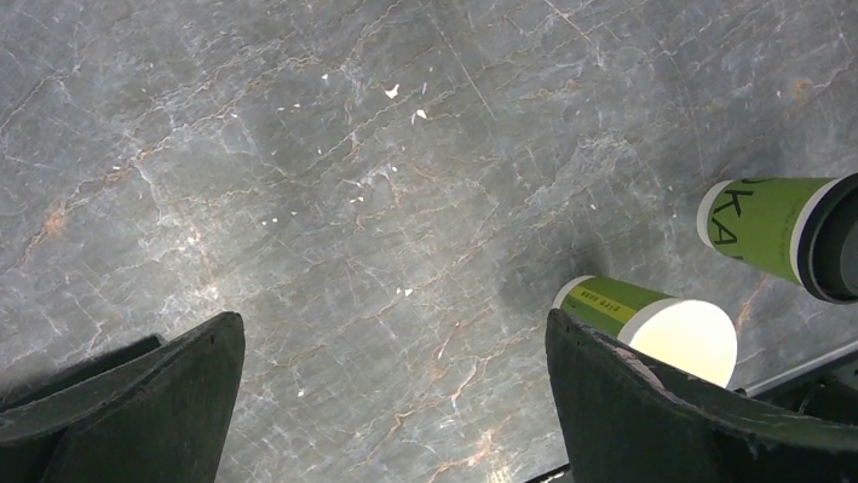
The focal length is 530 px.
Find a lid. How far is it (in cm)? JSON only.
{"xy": [856, 248], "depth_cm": 33.0}
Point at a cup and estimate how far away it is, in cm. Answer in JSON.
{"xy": [674, 327], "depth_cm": 32.4}
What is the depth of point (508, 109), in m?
0.380
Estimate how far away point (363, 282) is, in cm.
38.5
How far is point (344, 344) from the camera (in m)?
0.392
